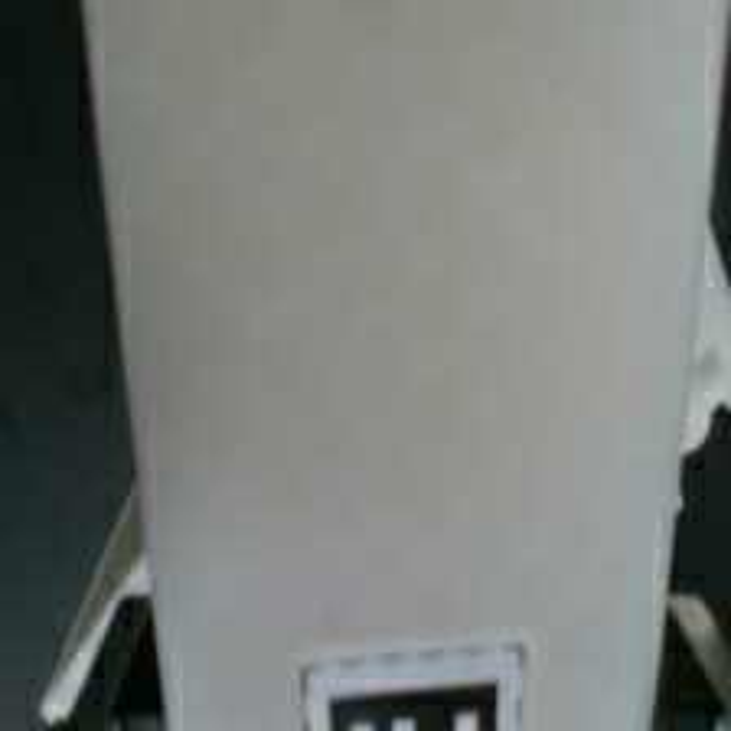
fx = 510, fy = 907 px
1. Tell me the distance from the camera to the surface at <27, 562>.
approximately 23.9 cm
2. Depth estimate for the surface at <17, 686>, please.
approximately 25.1 cm
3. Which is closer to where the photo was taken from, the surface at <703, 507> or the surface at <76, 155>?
the surface at <76, 155>
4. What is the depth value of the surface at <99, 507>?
approximately 23.4 cm
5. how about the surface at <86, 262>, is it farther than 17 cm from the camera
yes
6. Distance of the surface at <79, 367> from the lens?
approximately 22.2 cm
